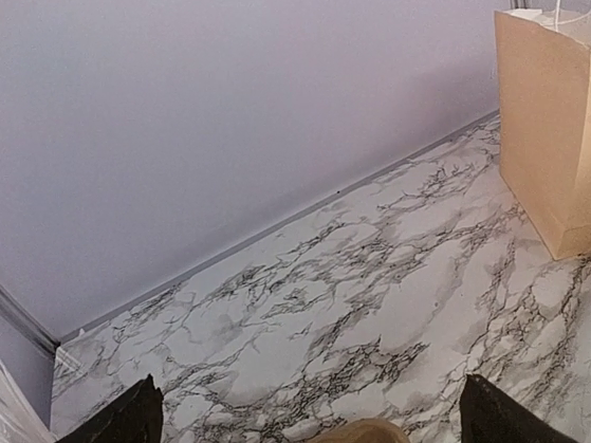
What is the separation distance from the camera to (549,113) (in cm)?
32.0

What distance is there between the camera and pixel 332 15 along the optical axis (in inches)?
19.53

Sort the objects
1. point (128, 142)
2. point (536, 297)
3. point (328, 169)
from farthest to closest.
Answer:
point (328, 169)
point (128, 142)
point (536, 297)

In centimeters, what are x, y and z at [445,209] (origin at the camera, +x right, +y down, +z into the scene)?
(23.0, -1.8, 51.4)

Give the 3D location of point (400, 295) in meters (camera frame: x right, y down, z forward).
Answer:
(0.130, 0.092, 0.425)

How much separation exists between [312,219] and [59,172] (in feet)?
1.37

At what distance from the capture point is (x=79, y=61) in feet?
1.31

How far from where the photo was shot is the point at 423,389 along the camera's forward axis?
0.32 meters

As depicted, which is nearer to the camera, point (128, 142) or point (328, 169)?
point (128, 142)

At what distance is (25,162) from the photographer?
43.0 cm

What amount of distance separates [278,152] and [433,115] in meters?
0.33

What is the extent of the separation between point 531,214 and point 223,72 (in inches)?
19.26

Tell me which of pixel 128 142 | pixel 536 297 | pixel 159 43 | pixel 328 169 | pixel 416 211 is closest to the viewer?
pixel 536 297

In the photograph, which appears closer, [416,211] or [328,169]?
[416,211]

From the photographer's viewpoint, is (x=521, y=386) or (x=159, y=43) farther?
(x=159, y=43)

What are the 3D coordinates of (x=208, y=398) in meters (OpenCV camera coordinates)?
(-0.108, 0.216, 0.394)

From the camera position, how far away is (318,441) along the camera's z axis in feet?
0.91

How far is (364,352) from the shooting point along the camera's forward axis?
0.38 metres

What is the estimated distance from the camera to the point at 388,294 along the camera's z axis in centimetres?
43.3

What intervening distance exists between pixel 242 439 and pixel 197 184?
14.96 inches

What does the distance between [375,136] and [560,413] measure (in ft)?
1.74

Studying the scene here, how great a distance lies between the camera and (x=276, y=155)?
582mm

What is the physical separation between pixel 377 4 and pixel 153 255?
1.875ft
